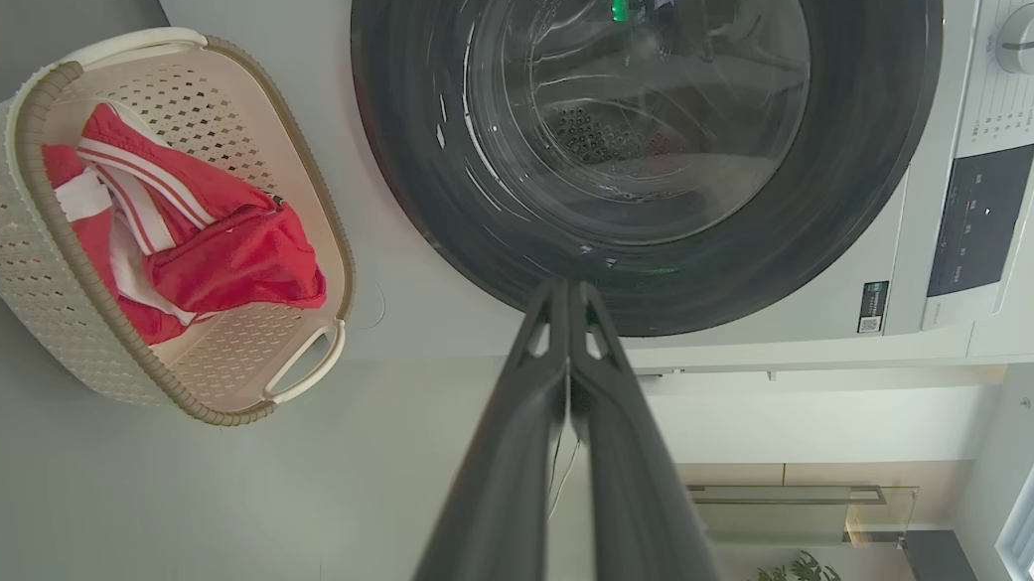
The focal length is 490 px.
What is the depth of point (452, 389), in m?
1.020
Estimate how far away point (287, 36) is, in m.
0.421
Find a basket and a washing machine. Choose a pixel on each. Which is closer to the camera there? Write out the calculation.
Basket: pixel (188, 80), depth ≈ 36.8 cm
Washing machine: pixel (668, 82), depth ≈ 43.8 cm
Comparison: 36.8 < 43.8
Closer: basket
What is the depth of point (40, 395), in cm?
34.1
